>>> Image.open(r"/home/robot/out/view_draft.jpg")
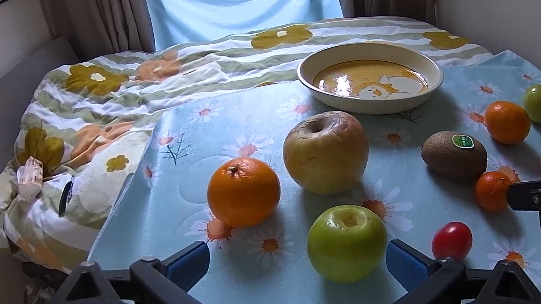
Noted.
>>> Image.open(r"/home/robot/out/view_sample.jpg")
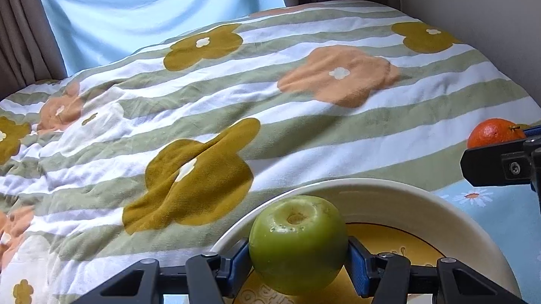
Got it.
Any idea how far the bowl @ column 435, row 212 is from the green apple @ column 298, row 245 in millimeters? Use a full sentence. The segment joining the bowl @ column 435, row 212 and the green apple @ column 298, row 245 has a length of 101 mm.
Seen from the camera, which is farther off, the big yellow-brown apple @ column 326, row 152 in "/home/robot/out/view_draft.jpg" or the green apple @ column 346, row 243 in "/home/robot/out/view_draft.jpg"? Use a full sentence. Between the big yellow-brown apple @ column 326, row 152 in "/home/robot/out/view_draft.jpg" and the green apple @ column 346, row 243 in "/home/robot/out/view_draft.jpg", the one lying at greater depth is the big yellow-brown apple.
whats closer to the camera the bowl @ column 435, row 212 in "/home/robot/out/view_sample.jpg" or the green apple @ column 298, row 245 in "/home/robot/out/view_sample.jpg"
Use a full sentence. Comparing the bowl @ column 435, row 212 in "/home/robot/out/view_sample.jpg" and the green apple @ column 298, row 245 in "/home/robot/out/view_sample.jpg", the smaller distance from the camera belongs to the green apple.
